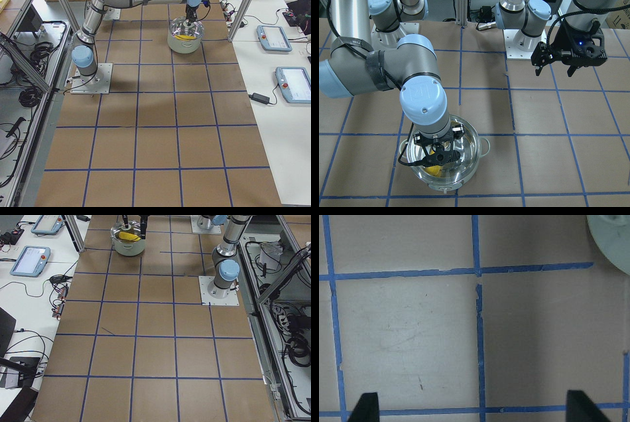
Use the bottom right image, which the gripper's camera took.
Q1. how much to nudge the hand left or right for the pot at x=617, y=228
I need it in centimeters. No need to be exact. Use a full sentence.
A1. Taken left-right from the claw, the pot at x=617, y=228 is located 21 cm right.

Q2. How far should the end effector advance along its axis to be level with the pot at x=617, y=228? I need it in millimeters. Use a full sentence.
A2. Along the tool axis, the pot at x=617, y=228 sits beyond the tool tip by 249 mm.

